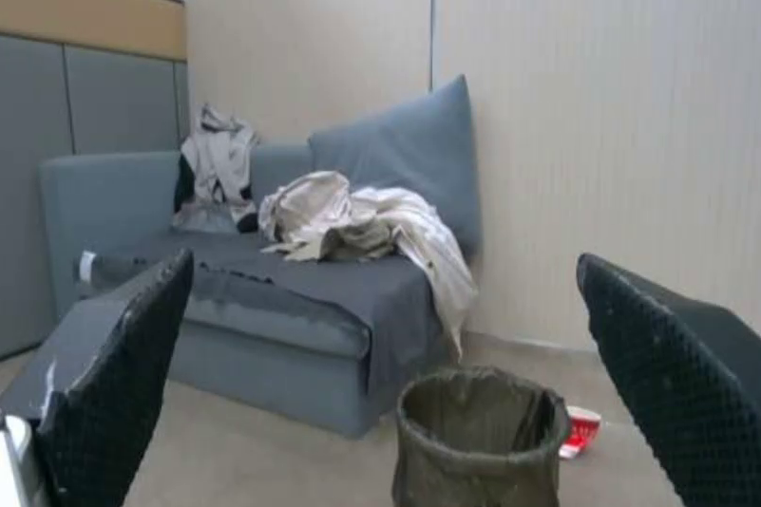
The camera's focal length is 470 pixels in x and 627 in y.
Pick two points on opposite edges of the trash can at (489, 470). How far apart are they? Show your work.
True size ~ 21.5 cm
Edges: (396, 465), (558, 475)
Size in pixels = sqrt((558 - 396)**2 + (475 - 465)**2) = 162 px
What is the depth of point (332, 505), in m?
0.94
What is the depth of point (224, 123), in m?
2.10
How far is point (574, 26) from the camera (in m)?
1.46
